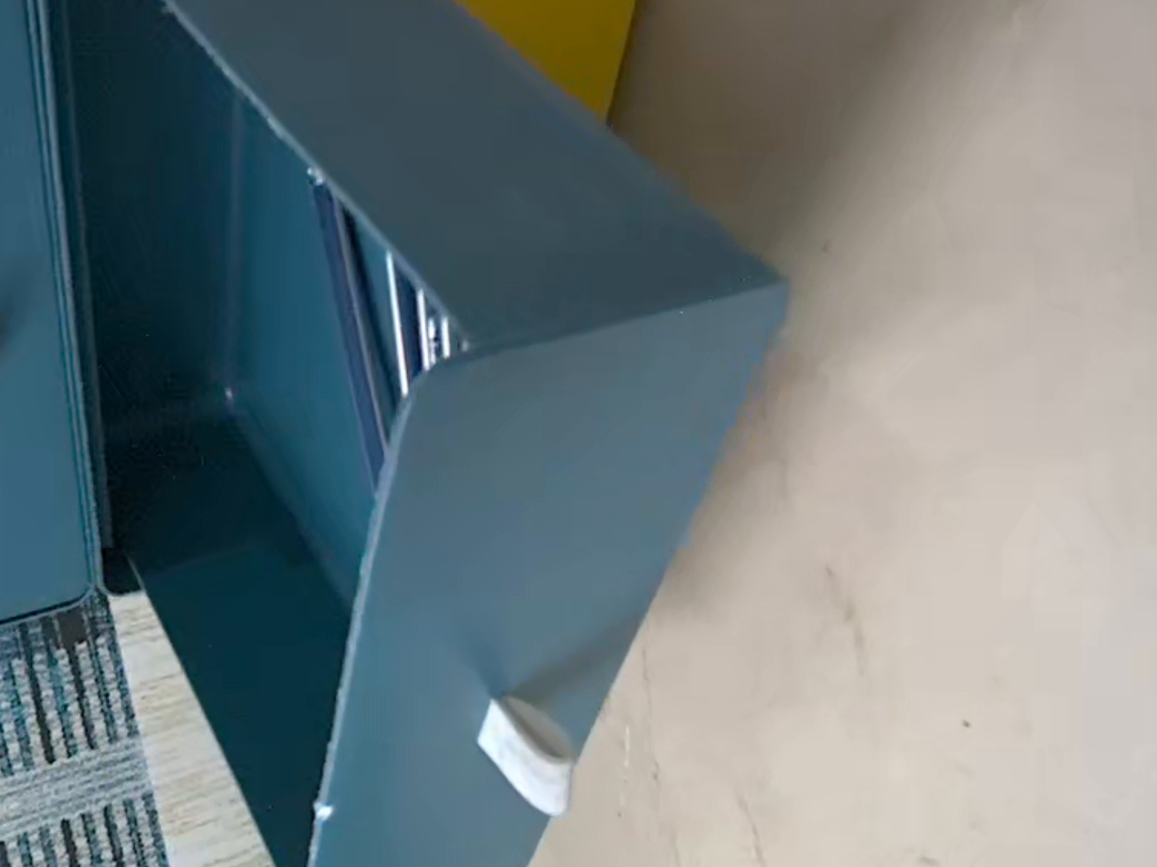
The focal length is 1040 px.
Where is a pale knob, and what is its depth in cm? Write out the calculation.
Pixel: (525, 752)
Edges: (487, 708), (570, 790)
Span in the image = √((570 − 487)² + (790 − 708)²) = 117 px
Actual span ≈ 2.0 cm
Depth = focal length × actual span ÷ span in the image = 1040 × 2.0 ÷ 117 = 17.8 cm
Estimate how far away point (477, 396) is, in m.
0.134
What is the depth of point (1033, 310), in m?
0.199
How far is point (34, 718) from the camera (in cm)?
69.6
